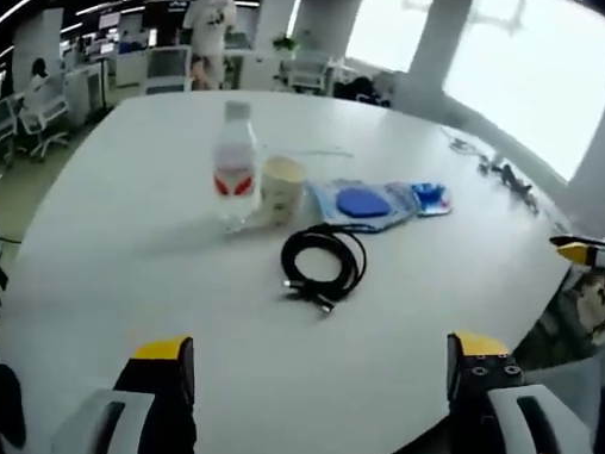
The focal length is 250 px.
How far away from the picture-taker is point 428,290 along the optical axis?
13.10 inches

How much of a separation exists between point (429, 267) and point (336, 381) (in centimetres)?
24.4

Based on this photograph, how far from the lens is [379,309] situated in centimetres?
29.6

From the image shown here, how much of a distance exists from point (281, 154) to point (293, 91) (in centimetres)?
298.3

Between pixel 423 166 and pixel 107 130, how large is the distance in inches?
37.44

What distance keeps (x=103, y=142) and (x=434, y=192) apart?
0.832 m

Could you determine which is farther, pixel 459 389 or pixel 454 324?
pixel 454 324

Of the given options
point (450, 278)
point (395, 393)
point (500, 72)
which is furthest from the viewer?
point (500, 72)

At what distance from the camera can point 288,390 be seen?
206 millimetres

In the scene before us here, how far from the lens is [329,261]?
1.116 ft

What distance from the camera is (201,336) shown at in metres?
0.229

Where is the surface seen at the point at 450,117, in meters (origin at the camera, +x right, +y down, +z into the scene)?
(1.580, -1.192, 2.200)

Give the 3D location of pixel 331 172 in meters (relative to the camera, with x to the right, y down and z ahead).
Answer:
(0.062, -0.117, 0.530)

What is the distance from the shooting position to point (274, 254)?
33.2 centimetres

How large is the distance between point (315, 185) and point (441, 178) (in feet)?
1.483

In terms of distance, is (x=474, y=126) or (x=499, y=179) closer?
(x=499, y=179)

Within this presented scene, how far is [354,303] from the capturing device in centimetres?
29.7

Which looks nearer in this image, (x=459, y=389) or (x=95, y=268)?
(x=459, y=389)

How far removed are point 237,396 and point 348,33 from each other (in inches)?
192.89

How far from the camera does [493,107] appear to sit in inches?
67.63

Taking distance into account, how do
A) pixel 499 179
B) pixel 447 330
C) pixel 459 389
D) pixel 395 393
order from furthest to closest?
pixel 499 179, pixel 447 330, pixel 395 393, pixel 459 389

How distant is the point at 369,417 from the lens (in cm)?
19.2

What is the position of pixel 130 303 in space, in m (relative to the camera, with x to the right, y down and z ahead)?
(-0.198, 0.086, 0.232)
